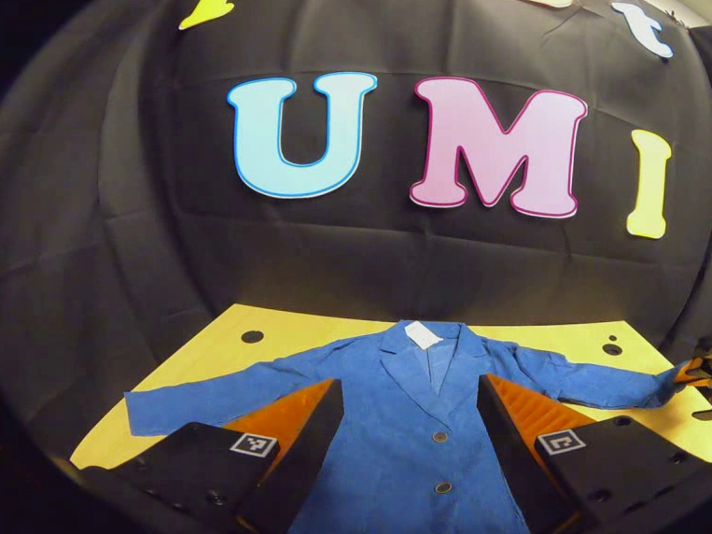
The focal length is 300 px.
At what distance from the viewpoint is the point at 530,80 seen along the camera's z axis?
0.366 meters

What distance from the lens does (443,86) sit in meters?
0.407

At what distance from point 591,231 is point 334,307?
598mm

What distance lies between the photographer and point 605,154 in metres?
0.394

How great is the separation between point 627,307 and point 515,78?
0.654 m

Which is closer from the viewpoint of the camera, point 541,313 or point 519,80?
point 519,80

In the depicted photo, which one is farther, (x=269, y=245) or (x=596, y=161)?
(x=269, y=245)

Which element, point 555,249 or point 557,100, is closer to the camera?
point 557,100

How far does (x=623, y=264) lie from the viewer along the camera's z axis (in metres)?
0.462

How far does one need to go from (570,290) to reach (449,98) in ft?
1.741

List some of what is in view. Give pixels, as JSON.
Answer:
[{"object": "yellow table", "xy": [631, 337]}, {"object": "blue jacket", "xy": [407, 435]}]

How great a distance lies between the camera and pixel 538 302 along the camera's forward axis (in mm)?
581

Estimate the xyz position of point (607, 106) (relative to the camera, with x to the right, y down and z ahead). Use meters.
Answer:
(0.480, -0.367, 0.348)

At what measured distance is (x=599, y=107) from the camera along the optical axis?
13.91 inches

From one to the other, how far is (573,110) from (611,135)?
0.111m

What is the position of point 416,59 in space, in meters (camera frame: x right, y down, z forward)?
(0.087, -0.418, 0.400)

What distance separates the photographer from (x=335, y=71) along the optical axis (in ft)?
1.414

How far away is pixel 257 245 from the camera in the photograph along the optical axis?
639 millimetres
